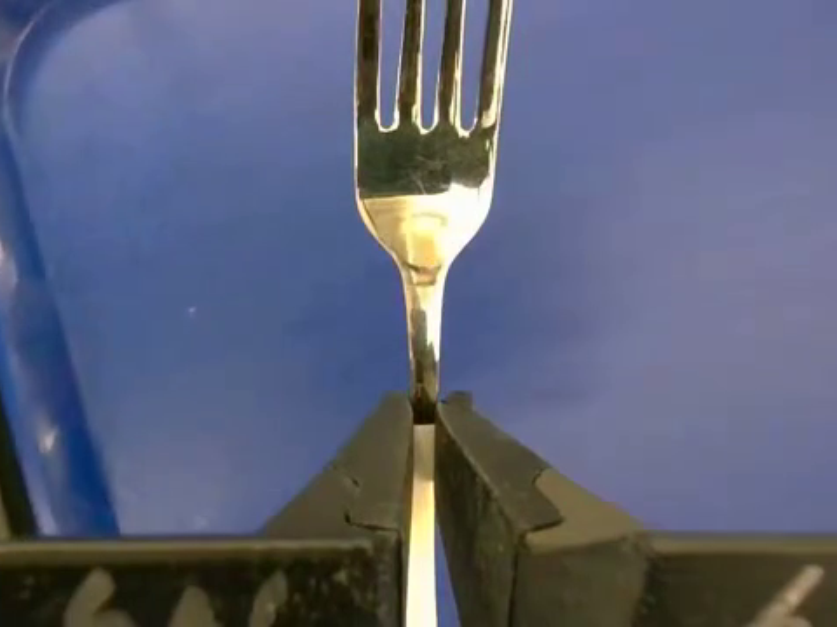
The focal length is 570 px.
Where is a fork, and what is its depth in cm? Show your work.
Position in the image: (424, 168)
Edges: (358, 202), (487, 213)
Size in pixels = √((487 − 358)² + (213 − 202)²) = 129 px
Physical size ≈ 2.3 cm
Distance from the camera = focal length × physical size ÷ size in pixels = 570 × 2.3 ÷ 129 = 10.2 cm
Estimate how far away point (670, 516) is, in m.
0.210
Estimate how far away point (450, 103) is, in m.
0.101
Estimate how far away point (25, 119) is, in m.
0.240
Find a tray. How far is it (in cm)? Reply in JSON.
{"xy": [684, 331], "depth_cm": 21.1}
